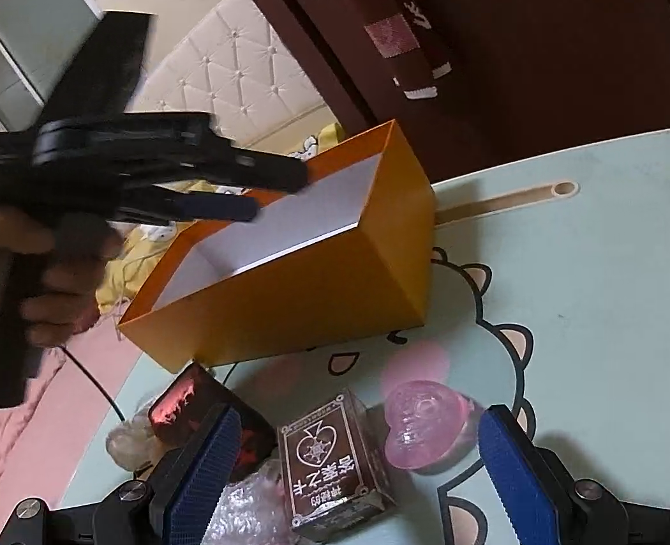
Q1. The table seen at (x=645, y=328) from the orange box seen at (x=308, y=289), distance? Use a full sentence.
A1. The distance of the table seen at (x=645, y=328) from the orange box seen at (x=308, y=289) is about 15.7 cm.

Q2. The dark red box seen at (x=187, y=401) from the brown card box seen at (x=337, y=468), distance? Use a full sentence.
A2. The distance of the dark red box seen at (x=187, y=401) from the brown card box seen at (x=337, y=468) is about 7.3 cm.

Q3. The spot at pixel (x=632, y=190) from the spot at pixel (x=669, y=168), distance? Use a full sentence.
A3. The distance of the spot at pixel (x=632, y=190) from the spot at pixel (x=669, y=168) is about 3.5 cm.

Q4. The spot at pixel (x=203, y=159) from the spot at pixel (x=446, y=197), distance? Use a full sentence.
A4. The distance of the spot at pixel (x=203, y=159) from the spot at pixel (x=446, y=197) is about 18.8 cm.

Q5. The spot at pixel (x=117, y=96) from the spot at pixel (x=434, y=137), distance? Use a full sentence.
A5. The distance of the spot at pixel (x=117, y=96) from the spot at pixel (x=434, y=137) is about 72.1 cm.

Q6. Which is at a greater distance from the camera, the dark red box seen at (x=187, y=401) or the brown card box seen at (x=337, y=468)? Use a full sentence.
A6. Comparing how far the dark red box seen at (x=187, y=401) and the brown card box seen at (x=337, y=468) are from the camera, the farther is the dark red box.

